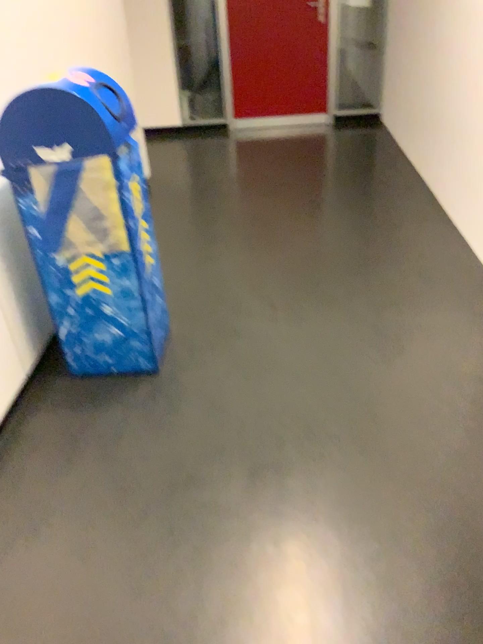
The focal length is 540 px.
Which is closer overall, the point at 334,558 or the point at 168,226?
the point at 334,558

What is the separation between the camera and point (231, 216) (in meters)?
3.56

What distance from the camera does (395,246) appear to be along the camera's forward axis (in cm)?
302

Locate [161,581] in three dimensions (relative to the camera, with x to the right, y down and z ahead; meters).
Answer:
(-0.21, 0.70, 1.42)

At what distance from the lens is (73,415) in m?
2.00

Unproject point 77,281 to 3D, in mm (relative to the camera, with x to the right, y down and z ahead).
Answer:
(-592, -121, 1960)

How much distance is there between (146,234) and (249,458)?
857 millimetres

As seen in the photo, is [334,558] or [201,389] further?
[201,389]

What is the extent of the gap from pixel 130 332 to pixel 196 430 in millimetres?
463

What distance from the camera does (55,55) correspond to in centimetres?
240

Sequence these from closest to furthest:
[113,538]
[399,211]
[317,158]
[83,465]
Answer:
1. [113,538]
2. [83,465]
3. [399,211]
4. [317,158]

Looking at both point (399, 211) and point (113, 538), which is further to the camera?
point (399, 211)

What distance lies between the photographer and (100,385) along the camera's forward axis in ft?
7.04

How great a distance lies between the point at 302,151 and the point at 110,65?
204 centimetres

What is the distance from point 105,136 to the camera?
171 centimetres

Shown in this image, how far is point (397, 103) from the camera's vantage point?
179 inches

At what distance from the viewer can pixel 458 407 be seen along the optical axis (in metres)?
1.89

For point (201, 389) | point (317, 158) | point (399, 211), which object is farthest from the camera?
point (317, 158)

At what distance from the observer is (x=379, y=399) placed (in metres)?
1.96

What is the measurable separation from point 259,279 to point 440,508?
1540 mm

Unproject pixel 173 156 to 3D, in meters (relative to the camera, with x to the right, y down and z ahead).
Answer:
(-0.60, -1.42, 4.80)

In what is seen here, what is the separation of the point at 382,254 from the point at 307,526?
1806 mm

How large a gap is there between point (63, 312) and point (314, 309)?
1.13m
